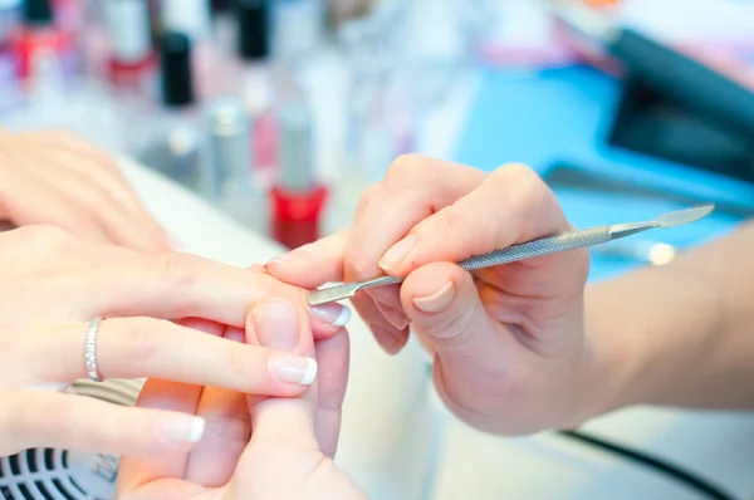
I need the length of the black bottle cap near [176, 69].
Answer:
3.6 cm.
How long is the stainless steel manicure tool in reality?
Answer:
13.2 cm.
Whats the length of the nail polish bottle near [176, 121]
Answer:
7.5 cm.
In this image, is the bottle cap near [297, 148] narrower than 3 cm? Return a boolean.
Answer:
True
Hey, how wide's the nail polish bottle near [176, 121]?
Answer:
3.1 cm.
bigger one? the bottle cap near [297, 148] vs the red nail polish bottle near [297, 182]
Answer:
The red nail polish bottle.
